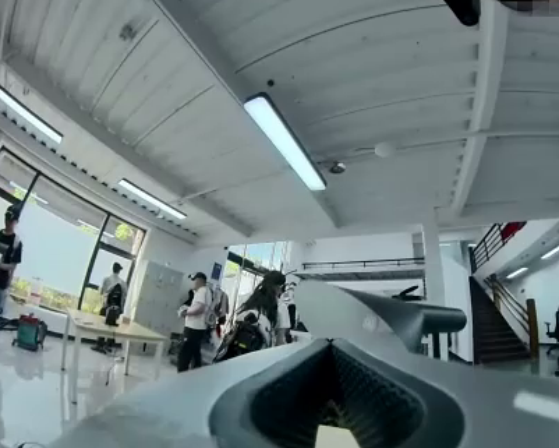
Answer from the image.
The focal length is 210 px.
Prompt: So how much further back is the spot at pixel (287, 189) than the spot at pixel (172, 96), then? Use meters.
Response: 0.92

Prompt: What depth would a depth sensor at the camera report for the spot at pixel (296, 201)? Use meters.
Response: 2.63

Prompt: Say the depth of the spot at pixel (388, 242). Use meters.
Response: 5.02

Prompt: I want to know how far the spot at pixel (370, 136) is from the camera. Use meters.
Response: 1.51

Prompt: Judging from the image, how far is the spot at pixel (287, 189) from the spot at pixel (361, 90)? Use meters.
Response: 1.39

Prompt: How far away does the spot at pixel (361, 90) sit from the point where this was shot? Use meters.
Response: 1.19

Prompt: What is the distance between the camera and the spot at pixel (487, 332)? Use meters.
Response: 2.53

